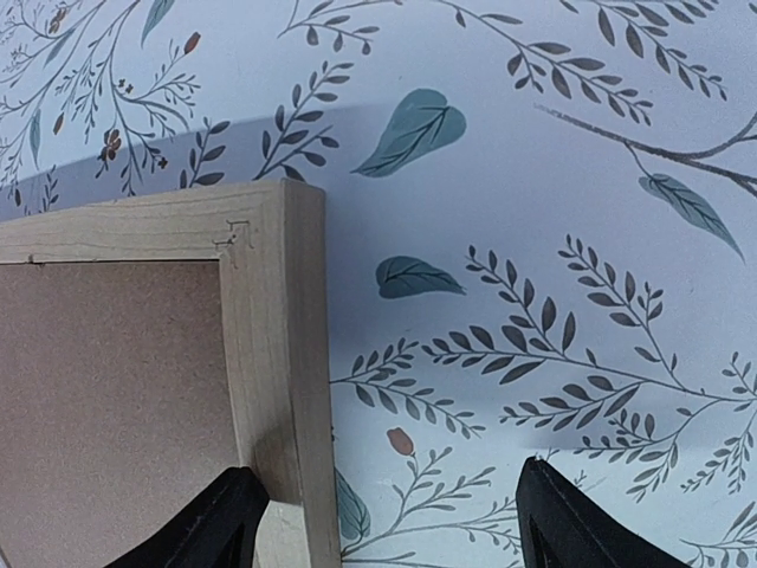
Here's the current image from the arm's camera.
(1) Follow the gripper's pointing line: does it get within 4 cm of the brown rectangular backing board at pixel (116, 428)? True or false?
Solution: false
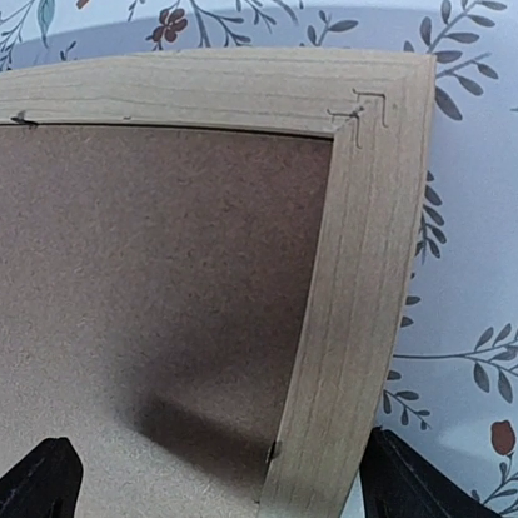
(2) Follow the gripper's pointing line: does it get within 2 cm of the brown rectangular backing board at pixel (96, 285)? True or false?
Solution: false
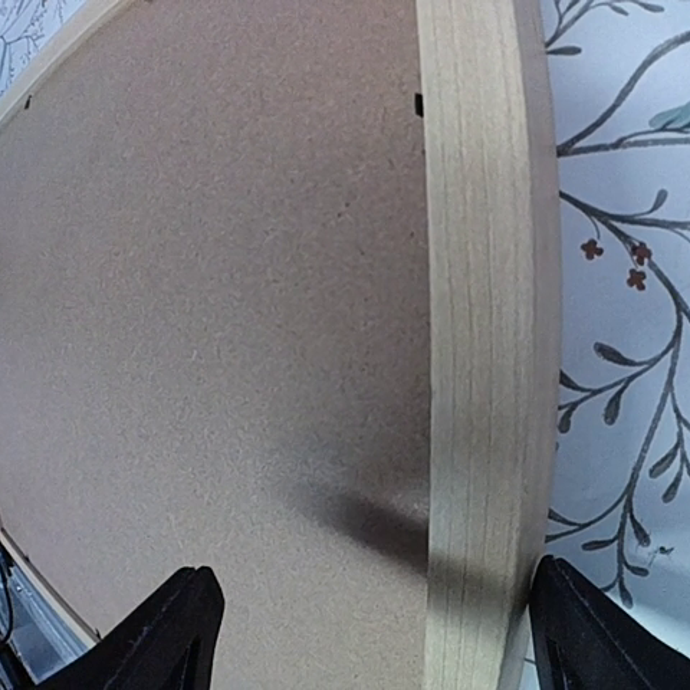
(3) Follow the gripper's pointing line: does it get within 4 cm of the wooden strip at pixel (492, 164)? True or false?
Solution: false
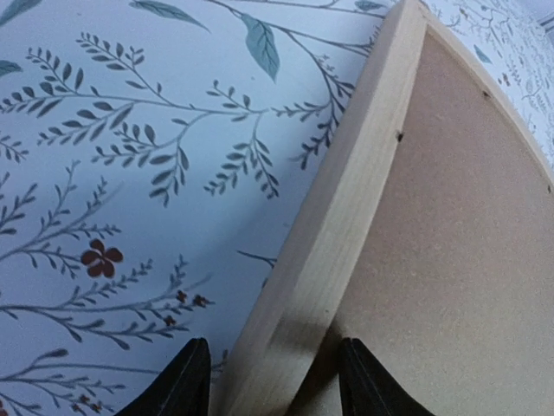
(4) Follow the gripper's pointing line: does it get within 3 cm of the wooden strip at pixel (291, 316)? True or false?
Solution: true
